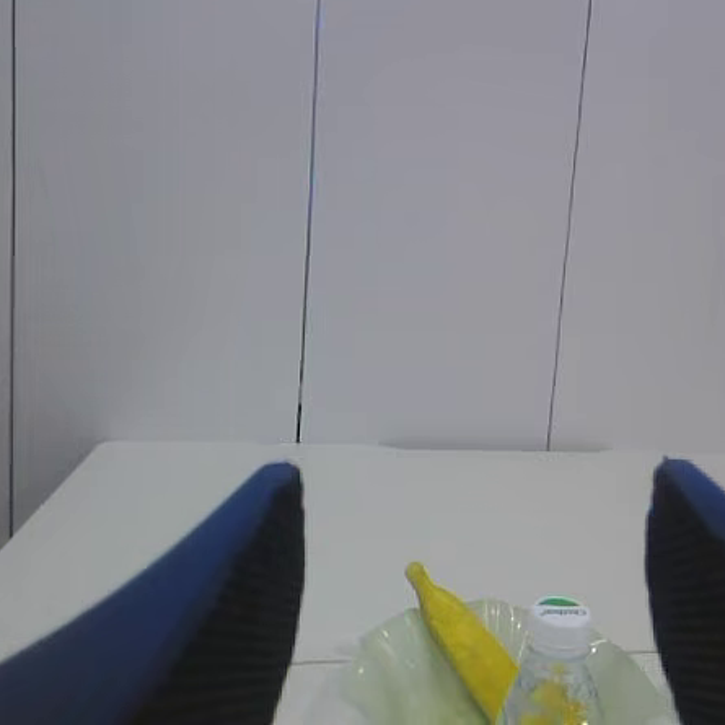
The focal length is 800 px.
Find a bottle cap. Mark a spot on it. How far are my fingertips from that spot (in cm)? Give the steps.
Where the fingertips would meet: pixel (476, 517), depth ≈ 12.0 cm
Bottle cap: pixel (559, 631), depth ≈ 38.9 cm
Ahead = object depth − fingertip depth = 38.9 − 12.0 = 26.9 cm
Right of the fingertips ≈ 4.5 cm
Down from the fingertips ≈ 12.5 cm
Straight-line distance = √(ahead² + right² + down²) = √(26.9² + 4.5² + 12.5²) = 30.0 cm
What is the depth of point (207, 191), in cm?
112.3
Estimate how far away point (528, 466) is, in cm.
116.6
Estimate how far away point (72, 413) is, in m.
1.141
